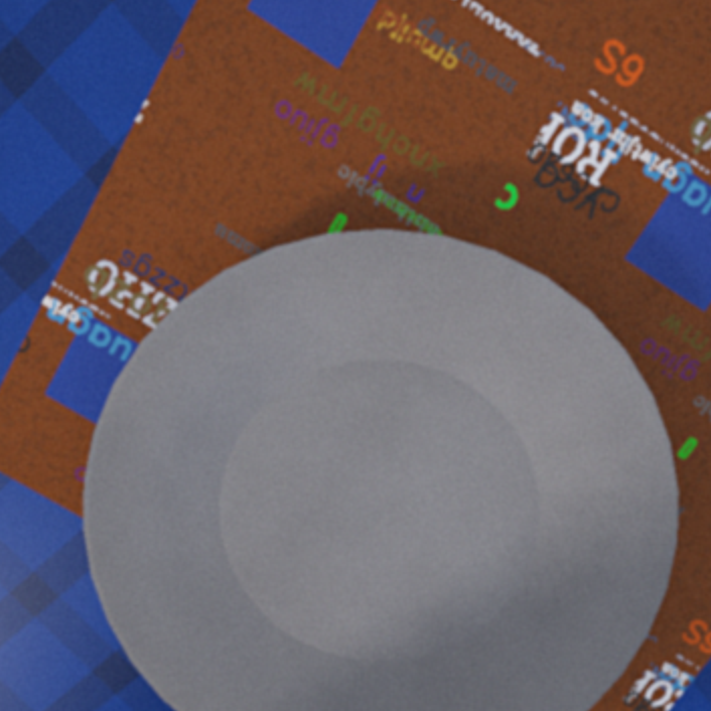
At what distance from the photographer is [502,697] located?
30.6 centimetres

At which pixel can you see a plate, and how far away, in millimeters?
(381, 506), 305 millimeters

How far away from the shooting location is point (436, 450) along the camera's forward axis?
0.301m

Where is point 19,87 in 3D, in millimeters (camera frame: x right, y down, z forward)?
(-133, -105, 290)

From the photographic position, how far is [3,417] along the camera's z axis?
310 mm

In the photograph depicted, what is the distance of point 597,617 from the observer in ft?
0.972

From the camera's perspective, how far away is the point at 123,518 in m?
0.295

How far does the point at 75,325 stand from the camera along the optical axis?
0.992 ft

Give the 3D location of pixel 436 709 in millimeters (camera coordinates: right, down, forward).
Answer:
(37, 163, 310)

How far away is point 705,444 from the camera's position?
0.300 m

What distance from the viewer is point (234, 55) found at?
28.4 centimetres
